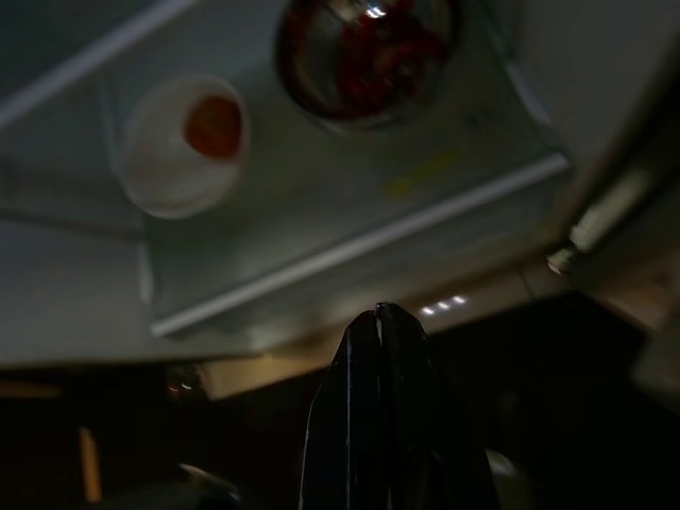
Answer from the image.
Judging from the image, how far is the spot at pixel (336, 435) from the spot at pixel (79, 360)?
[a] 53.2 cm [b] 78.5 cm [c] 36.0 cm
[c] 36.0 cm
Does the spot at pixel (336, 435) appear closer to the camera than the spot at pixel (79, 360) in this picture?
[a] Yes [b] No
[a] Yes
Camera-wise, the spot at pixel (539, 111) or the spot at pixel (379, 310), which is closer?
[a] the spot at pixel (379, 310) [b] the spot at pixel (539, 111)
[a] the spot at pixel (379, 310)
